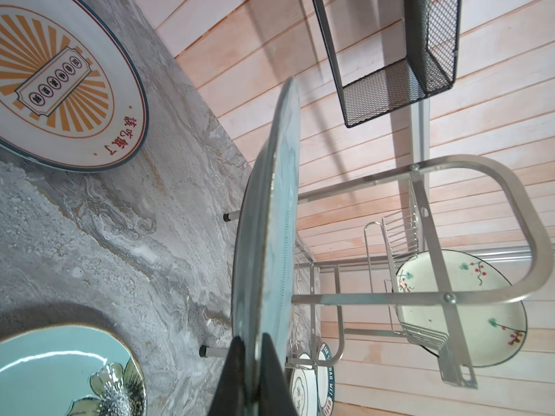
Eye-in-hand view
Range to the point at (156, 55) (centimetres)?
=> 37.7 centimetres.
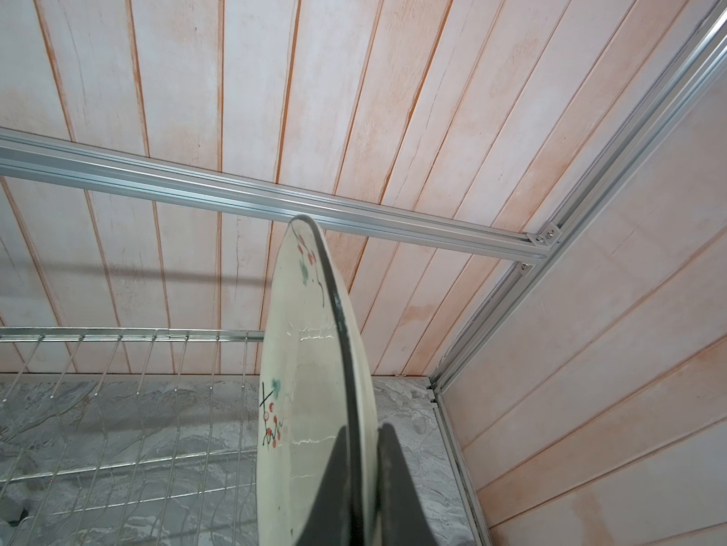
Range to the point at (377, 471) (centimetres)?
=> 7.4 centimetres.
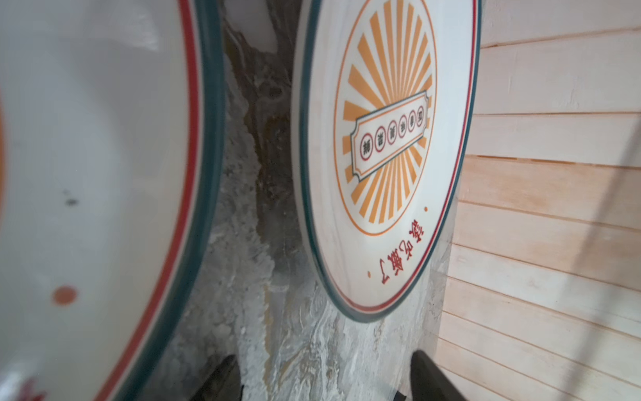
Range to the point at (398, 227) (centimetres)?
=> 18.8 centimetres.
